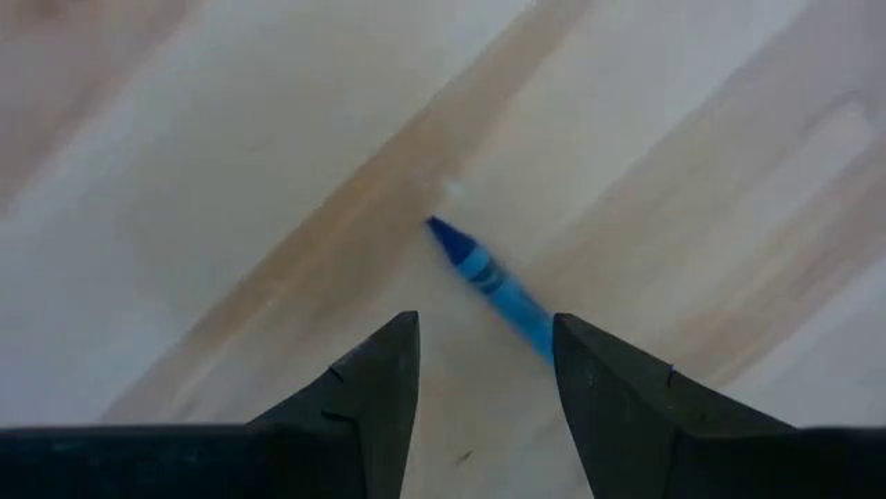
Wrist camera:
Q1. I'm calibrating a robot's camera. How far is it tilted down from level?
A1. Approximately 71°

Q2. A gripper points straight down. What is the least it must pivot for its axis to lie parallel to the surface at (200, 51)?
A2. Approximately 90°

